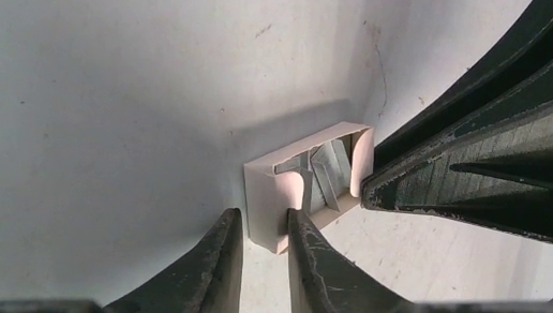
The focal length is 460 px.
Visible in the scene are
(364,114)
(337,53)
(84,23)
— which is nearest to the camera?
(84,23)

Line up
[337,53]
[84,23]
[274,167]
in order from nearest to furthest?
[84,23]
[274,167]
[337,53]

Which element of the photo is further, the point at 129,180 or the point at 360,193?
the point at 360,193

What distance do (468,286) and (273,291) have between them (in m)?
0.234

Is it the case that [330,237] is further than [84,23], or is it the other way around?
[330,237]

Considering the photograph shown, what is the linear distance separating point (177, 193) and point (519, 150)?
0.115m

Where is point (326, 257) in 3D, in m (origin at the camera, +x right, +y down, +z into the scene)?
(0.011, 0.022, 0.099)

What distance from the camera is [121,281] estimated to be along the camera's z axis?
0.415 ft

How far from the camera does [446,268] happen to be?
30.8 centimetres

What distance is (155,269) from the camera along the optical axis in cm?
13.4

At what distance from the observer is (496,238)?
0.377 meters

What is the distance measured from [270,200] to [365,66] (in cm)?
7.8

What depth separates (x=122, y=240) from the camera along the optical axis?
0.124 meters

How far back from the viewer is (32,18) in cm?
9.7

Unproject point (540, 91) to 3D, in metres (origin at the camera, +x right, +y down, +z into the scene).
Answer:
(0.080, -0.020, 0.141)

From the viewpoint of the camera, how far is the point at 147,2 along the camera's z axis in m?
0.115

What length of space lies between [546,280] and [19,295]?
0.608m

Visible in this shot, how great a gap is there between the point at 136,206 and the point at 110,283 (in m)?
0.022

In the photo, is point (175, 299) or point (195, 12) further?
point (195, 12)

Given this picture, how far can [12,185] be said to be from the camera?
0.330 ft

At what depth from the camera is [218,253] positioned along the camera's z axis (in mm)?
102

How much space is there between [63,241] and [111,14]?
0.056 m

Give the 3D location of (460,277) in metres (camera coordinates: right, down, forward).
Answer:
(0.133, 0.087, 0.333)
